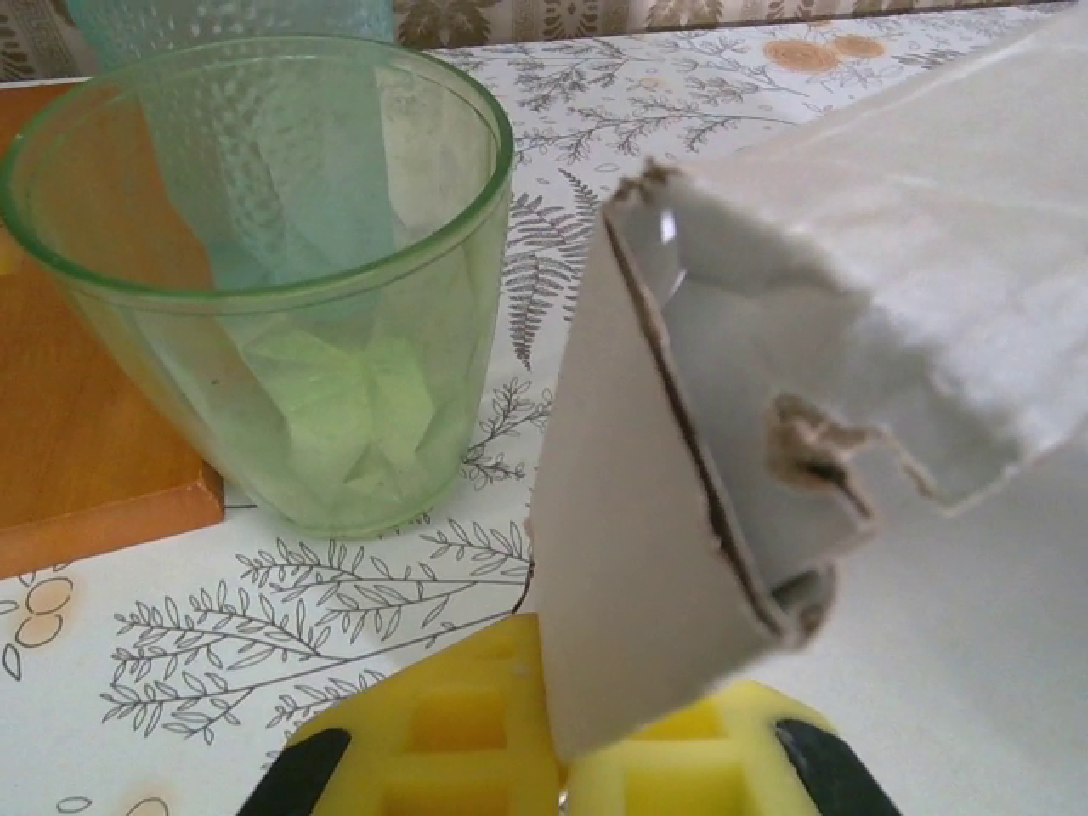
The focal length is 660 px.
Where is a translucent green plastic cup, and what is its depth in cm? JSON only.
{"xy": [274, 289], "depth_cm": 9.4}
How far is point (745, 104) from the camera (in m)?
0.321
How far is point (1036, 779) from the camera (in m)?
0.140
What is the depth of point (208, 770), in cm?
13.3
